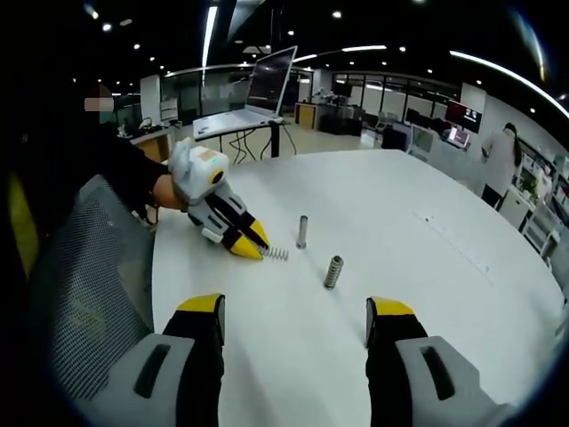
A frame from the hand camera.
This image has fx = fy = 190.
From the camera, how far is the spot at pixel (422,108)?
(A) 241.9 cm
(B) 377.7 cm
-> (B) 377.7 cm
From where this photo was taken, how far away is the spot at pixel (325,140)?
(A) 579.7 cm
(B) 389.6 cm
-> (B) 389.6 cm
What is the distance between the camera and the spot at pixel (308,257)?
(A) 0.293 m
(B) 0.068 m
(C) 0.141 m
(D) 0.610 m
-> (A) 0.293 m
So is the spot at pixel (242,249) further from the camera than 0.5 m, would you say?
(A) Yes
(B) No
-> (B) No
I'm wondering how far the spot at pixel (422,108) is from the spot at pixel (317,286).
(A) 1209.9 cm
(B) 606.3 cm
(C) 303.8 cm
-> (B) 606.3 cm
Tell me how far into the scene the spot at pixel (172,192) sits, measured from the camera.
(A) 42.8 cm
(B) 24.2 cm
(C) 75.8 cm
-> (B) 24.2 cm
